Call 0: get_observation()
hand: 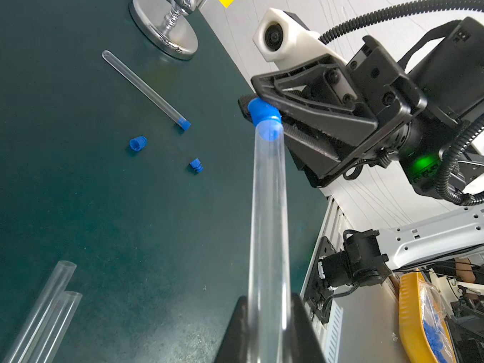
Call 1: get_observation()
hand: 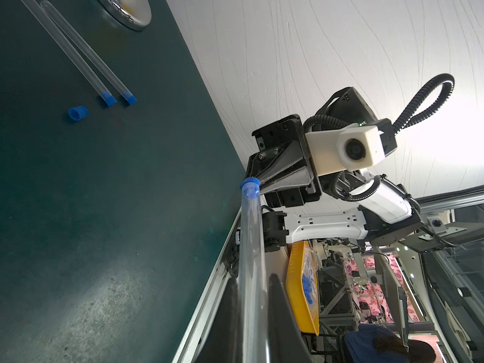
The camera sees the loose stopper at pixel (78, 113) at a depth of 29 centimeters.
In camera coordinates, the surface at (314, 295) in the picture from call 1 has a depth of 89 centimeters.
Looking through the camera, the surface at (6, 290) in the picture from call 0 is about 22 centimeters away.
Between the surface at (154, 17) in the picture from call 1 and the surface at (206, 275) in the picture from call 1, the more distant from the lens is the surface at (154, 17) in the picture from call 1.
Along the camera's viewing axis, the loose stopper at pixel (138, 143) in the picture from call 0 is 35 centimeters out.
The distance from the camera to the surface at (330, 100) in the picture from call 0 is 16 centimeters.
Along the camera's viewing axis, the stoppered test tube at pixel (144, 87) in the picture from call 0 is 42 centimeters out.
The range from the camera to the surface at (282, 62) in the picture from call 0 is 20 centimeters.
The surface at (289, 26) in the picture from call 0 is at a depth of 18 centimeters.
